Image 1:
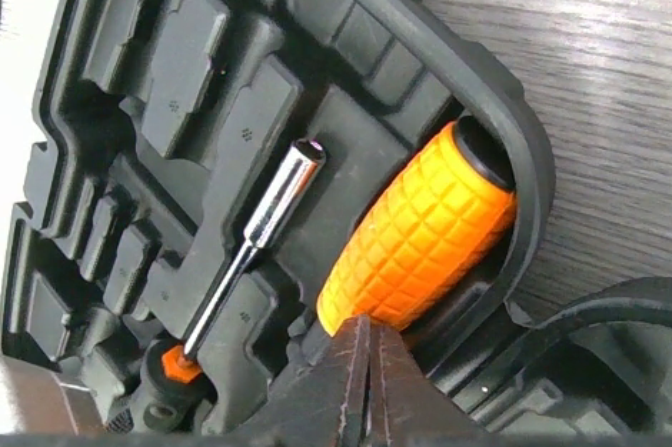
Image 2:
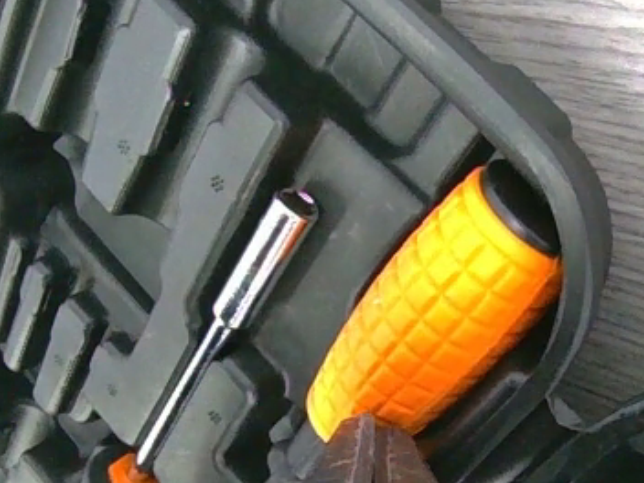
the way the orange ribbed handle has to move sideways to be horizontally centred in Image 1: left.
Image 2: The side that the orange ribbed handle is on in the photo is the right.
